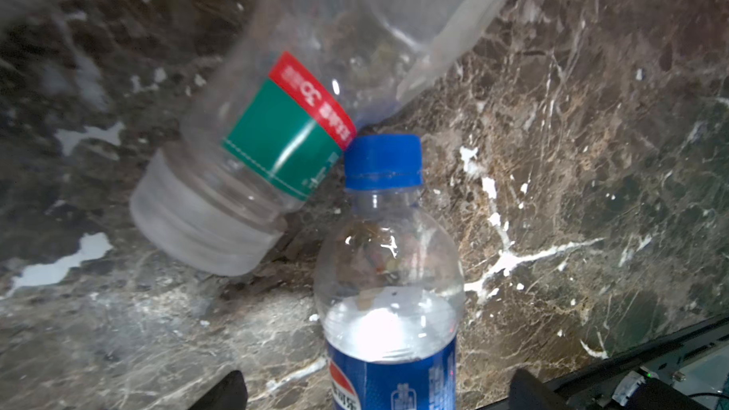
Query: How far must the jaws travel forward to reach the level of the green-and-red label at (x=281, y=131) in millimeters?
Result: 10 millimetres
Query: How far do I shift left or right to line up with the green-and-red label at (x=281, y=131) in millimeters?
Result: 24 millimetres left
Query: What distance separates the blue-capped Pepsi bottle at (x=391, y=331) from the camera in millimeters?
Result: 91 millimetres
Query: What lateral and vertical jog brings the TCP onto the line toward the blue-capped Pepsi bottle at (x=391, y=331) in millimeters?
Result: 5 millimetres right, then 19 millimetres up
